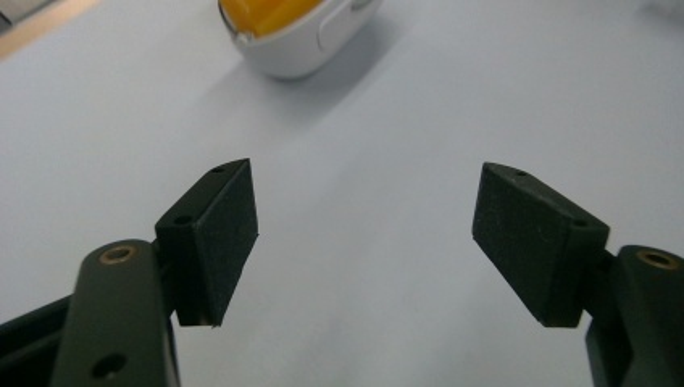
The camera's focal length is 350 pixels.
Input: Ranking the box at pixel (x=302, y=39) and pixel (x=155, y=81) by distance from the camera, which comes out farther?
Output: Measured from the camera, the farther of the box at pixel (x=302, y=39) and pixel (x=155, y=81) is pixel (x=155, y=81).
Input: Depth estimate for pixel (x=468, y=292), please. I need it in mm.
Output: The image puts pixel (x=468, y=292) at a depth of 192 mm.
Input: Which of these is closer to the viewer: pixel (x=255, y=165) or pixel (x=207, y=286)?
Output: Of pixel (x=255, y=165) and pixel (x=207, y=286), the lower depth value goes to pixel (x=207, y=286).
